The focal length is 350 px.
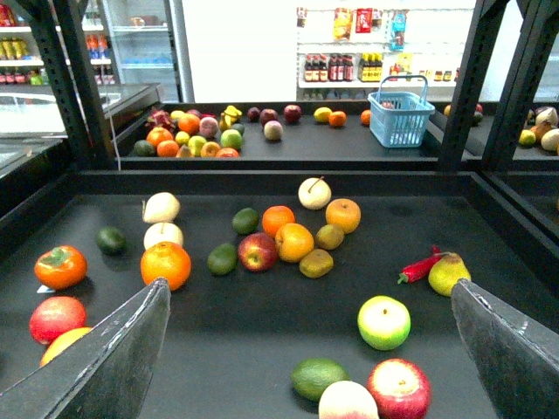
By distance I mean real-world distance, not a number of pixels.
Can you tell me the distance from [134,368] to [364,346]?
557 millimetres

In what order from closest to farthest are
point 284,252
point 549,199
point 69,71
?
point 284,252, point 69,71, point 549,199

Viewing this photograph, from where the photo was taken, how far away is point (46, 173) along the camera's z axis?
938mm

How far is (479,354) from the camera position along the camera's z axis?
0.089m

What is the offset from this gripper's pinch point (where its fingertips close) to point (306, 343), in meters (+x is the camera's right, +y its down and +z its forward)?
(0.037, 0.196, 0.483)

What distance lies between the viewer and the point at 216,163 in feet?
3.737

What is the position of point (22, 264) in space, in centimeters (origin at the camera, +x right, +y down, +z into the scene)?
(-56.7, 11.3, 75.9)

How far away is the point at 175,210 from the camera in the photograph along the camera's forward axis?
0.903 metres

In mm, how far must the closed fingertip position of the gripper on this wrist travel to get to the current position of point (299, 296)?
593

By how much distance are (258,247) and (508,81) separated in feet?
2.779

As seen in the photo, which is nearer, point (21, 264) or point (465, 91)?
point (21, 264)

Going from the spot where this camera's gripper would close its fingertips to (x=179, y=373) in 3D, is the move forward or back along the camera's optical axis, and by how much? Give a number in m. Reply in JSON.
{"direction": "forward", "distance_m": 0.437}

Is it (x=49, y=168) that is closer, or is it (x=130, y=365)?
(x=130, y=365)

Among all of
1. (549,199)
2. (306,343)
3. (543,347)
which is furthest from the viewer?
(549,199)

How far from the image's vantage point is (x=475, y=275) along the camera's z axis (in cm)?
72.5

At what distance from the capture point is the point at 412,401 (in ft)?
1.423

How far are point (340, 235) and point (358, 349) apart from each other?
0.295 metres

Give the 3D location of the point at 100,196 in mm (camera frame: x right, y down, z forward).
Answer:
(-531, -49, 1022)

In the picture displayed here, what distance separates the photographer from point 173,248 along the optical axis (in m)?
0.674

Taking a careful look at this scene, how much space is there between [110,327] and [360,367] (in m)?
0.540

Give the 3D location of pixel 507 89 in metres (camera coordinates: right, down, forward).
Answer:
(0.641, -0.349, 0.968)

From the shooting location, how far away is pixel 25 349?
572 millimetres

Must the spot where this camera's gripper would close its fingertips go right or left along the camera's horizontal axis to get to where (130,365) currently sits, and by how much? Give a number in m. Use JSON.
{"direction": "left", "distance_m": 0.042}

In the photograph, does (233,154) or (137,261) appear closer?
(137,261)

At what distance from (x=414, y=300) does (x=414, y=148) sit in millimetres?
1007

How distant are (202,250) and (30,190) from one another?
48.4 cm

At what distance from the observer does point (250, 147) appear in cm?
153.5
